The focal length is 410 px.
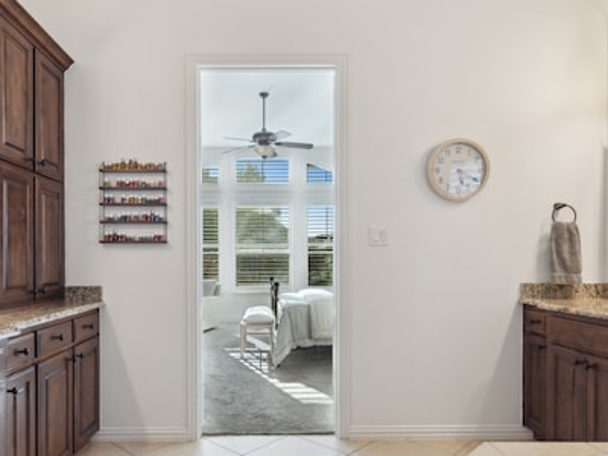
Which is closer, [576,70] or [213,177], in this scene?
[576,70]

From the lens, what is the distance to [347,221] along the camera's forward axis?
8.52 ft

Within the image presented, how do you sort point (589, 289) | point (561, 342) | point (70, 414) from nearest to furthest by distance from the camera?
point (70, 414), point (561, 342), point (589, 289)

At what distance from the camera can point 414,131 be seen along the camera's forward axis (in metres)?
2.70

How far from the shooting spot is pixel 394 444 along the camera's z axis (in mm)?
2454

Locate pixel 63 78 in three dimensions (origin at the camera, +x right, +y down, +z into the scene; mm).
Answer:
(-1462, -895, 2455)

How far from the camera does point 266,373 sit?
153 inches

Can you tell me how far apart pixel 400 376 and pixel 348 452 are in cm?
56

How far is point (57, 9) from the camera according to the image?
2.50 metres

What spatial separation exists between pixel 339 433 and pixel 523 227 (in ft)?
5.65

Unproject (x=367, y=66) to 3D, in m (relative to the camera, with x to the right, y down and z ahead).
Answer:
(0.37, -0.98, 2.69)

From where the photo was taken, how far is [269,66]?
263 cm

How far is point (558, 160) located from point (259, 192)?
4.39 meters

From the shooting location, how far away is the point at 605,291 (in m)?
2.73

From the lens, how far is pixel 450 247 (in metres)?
2.67

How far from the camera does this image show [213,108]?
507 cm

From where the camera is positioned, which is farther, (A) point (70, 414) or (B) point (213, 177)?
(B) point (213, 177)

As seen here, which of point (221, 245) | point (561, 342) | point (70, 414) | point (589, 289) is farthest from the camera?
point (221, 245)

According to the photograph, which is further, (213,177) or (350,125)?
(213,177)

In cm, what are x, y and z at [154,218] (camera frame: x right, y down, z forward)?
(-92, -5, 246)

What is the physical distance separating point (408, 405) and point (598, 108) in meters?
2.21

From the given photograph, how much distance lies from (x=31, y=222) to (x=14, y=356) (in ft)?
2.58

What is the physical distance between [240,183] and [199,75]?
12.8ft
